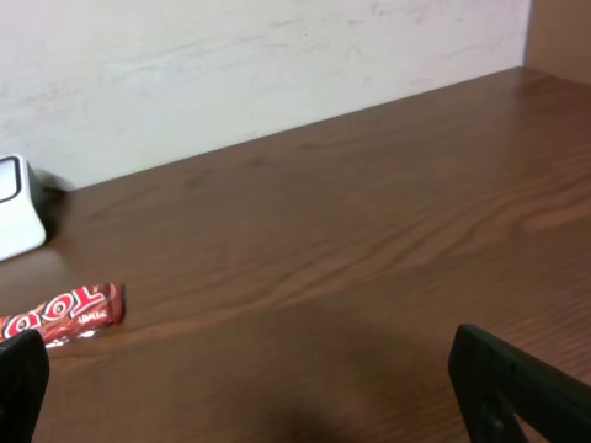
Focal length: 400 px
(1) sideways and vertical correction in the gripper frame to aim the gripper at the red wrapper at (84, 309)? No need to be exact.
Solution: Left: 137 mm; down: 139 mm
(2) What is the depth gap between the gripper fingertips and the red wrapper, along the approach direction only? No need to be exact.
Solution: 204 mm
